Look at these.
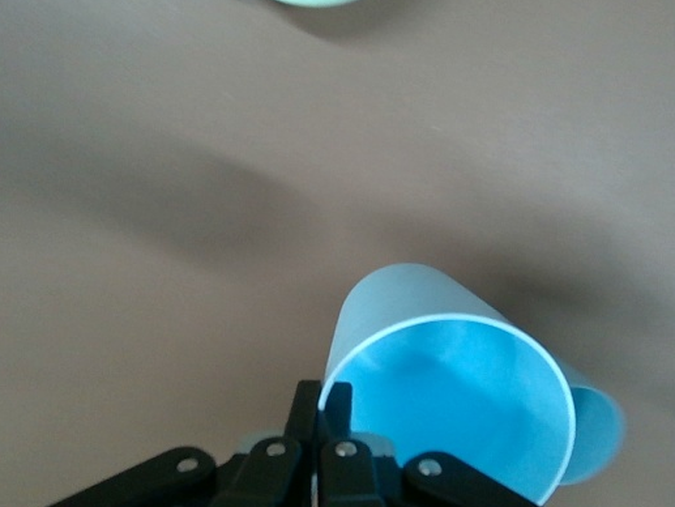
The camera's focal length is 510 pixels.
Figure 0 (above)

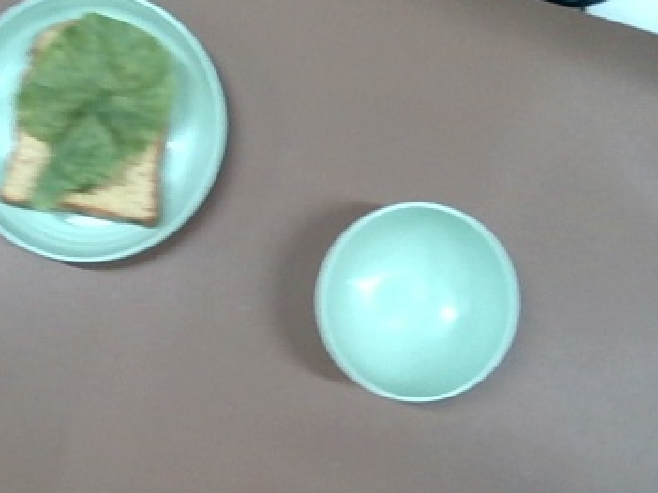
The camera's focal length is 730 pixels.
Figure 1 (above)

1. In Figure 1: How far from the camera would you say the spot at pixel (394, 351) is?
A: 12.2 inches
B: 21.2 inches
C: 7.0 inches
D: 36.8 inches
B
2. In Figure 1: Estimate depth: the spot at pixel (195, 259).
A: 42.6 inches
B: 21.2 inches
B
